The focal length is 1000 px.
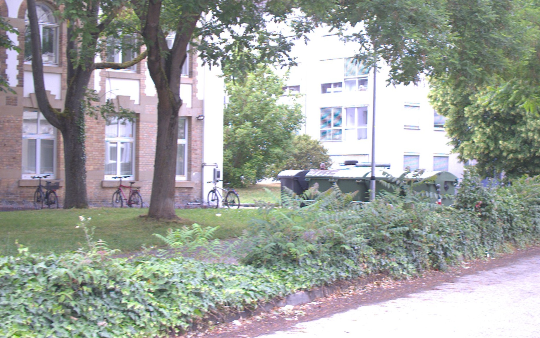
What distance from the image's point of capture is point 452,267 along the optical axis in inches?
561

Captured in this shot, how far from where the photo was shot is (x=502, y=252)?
57.0ft

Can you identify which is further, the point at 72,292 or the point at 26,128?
the point at 26,128

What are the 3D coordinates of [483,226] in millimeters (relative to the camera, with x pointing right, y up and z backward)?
(3580, -949, -16783)

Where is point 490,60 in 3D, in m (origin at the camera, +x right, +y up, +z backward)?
(3.54, 1.74, -16.13)

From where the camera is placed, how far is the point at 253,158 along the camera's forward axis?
5356 cm

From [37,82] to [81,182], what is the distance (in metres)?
6.74

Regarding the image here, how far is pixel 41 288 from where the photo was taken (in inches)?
275

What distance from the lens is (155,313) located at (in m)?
7.74

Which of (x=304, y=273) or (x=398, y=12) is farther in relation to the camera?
(x=398, y=12)

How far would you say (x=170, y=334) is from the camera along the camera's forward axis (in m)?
7.70

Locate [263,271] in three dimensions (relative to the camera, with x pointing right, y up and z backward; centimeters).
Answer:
(-7, -109, -1069)

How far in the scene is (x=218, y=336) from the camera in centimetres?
833

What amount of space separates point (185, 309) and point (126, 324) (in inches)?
33.8

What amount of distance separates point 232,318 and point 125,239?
740cm

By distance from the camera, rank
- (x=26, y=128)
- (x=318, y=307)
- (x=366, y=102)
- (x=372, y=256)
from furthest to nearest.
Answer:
1. (x=366, y=102)
2. (x=26, y=128)
3. (x=372, y=256)
4. (x=318, y=307)

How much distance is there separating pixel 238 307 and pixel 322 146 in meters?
51.9

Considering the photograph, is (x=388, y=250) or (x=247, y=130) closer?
(x=388, y=250)

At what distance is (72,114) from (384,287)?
16366 millimetres

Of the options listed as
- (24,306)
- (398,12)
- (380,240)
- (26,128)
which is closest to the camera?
(24,306)

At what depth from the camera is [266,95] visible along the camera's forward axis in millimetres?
51133

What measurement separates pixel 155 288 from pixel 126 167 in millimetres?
26159

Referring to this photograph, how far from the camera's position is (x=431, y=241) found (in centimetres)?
1370
